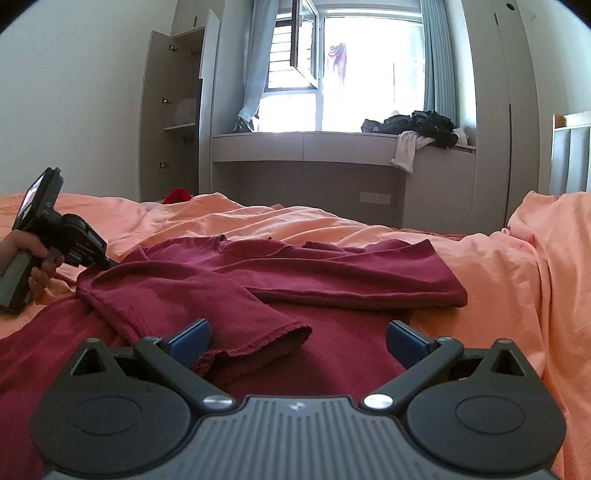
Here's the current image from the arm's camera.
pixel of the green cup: no green cup in view
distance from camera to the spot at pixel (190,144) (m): 2.29
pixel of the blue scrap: not in the image
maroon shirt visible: yes
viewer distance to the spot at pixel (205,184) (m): 1.81
